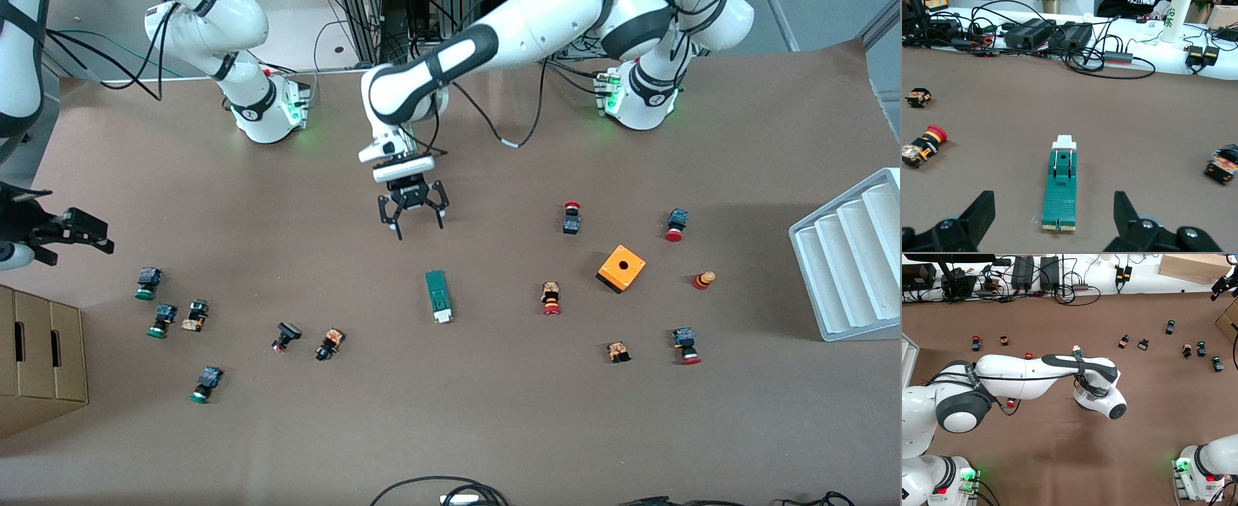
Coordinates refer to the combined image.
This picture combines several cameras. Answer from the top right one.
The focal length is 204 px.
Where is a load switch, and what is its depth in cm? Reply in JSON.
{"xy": [1061, 189], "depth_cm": 28.9}
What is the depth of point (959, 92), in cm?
54.5
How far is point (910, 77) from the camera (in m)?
0.609
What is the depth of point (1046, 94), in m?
0.536
